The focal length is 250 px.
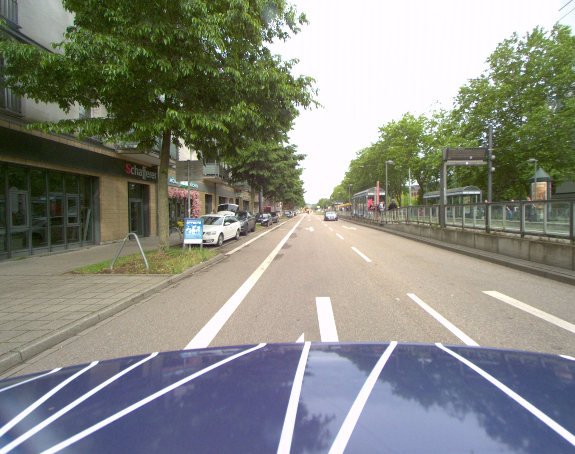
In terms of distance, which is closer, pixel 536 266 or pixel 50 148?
pixel 536 266

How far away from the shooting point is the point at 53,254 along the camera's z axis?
1017 centimetres

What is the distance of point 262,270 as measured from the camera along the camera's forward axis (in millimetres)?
7670

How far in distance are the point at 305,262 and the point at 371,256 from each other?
7.81ft

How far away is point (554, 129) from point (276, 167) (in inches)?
1228

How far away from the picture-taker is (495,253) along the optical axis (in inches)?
265

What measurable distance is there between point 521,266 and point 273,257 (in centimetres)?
725

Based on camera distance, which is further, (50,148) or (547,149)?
(547,149)

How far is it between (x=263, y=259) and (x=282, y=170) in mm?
13932

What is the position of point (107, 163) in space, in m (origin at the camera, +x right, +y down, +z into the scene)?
(-7.84, -2.82, 11.80)

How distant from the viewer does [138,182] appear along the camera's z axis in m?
14.0

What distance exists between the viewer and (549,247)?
5230 mm

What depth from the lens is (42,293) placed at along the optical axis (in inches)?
222

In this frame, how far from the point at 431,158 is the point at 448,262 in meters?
33.2

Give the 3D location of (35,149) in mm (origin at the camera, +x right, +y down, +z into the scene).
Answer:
(-8041, -2530, 8818)

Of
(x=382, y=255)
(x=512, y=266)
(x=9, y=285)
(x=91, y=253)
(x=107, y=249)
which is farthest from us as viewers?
(x=107, y=249)

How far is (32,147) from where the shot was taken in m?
8.75

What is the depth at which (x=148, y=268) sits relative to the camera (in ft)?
24.2

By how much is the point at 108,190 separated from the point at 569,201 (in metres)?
48.9

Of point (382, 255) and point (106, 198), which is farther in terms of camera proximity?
point (106, 198)

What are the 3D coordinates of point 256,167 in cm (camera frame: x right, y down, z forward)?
(-292, -590, 2513)

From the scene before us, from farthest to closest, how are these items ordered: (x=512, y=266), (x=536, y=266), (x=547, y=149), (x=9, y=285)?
(x=547, y=149), (x=9, y=285), (x=512, y=266), (x=536, y=266)

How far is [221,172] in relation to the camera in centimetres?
2249
